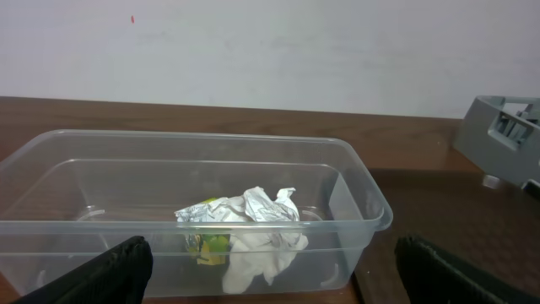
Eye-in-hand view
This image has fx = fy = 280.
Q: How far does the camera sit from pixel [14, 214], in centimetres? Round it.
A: 23 centimetres, roughly.
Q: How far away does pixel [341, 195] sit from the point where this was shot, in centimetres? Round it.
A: Roughly 30 centimetres.
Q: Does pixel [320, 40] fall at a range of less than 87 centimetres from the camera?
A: Yes
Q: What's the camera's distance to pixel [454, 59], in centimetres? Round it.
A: About 59 centimetres.
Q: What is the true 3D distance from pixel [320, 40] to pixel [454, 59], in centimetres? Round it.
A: I get 31 centimetres.
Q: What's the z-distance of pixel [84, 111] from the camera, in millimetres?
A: Its depth is about 539 millimetres.
